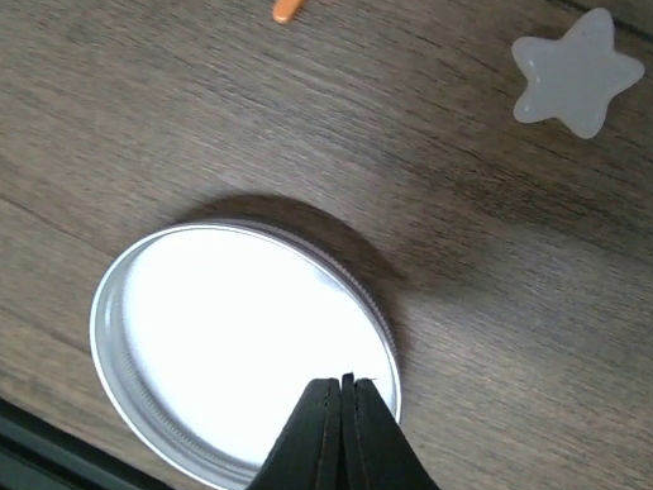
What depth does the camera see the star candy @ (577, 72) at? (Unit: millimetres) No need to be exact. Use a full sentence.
The photo places the star candy @ (577, 72) at a depth of 85 mm.

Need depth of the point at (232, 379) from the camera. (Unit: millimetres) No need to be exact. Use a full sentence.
Relative to the camera, the point at (232, 379) sits at a depth of 139 mm.

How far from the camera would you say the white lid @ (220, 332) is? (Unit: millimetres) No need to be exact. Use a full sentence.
From the lens, the white lid @ (220, 332) is about 134 mm away.

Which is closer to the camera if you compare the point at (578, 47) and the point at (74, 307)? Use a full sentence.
In the comparison between the point at (578, 47) and the point at (74, 307), the closer to the camera is the point at (578, 47).

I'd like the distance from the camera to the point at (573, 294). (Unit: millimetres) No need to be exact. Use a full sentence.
The point at (573, 294) sits 108 mm from the camera.

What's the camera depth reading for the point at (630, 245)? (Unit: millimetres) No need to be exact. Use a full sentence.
The point at (630, 245) is at a depth of 101 mm.

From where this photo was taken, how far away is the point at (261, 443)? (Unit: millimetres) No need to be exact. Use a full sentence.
From the look of it, the point at (261, 443) is 146 mm from the camera.

